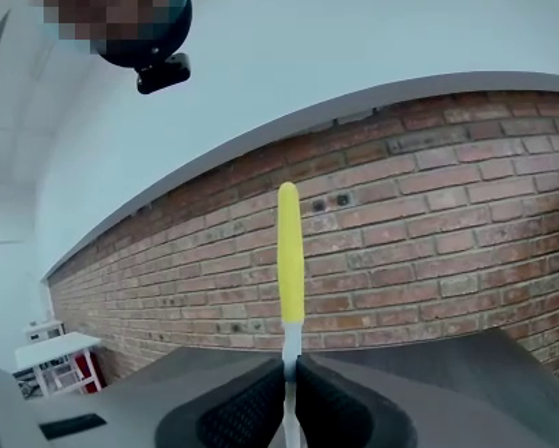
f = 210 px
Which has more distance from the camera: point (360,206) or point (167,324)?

point (167,324)

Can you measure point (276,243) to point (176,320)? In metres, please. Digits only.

0.606

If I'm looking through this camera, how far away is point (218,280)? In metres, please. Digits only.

0.724

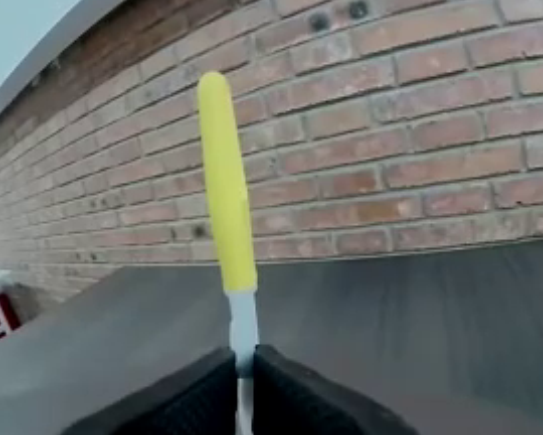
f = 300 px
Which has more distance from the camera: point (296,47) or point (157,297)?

point (157,297)

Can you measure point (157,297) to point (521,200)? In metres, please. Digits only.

0.720

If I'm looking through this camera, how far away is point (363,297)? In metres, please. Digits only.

0.455

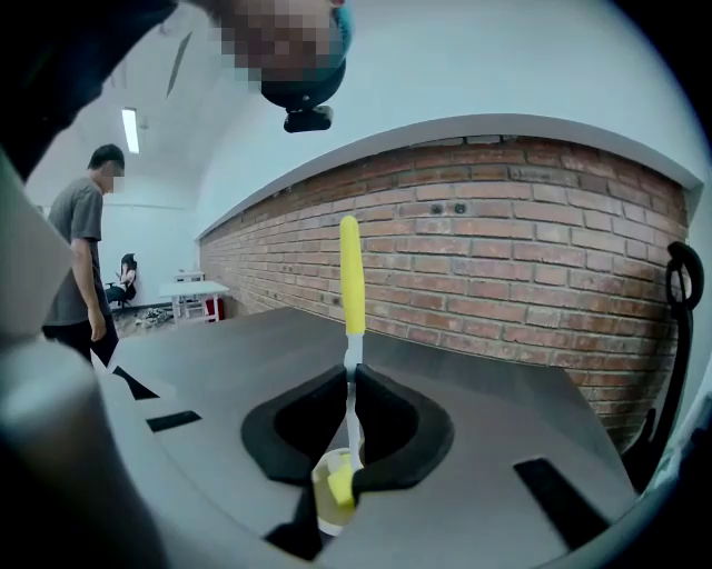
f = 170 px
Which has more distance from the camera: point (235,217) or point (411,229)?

point (235,217)

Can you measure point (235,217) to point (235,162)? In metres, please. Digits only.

0.508

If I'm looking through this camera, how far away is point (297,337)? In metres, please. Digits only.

0.544

